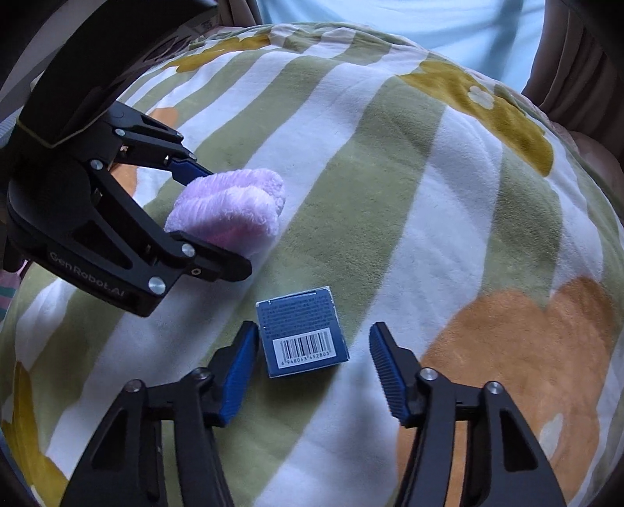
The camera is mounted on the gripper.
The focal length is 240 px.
longest extent of the barcode near (x=304, y=348)	1.0 inches.
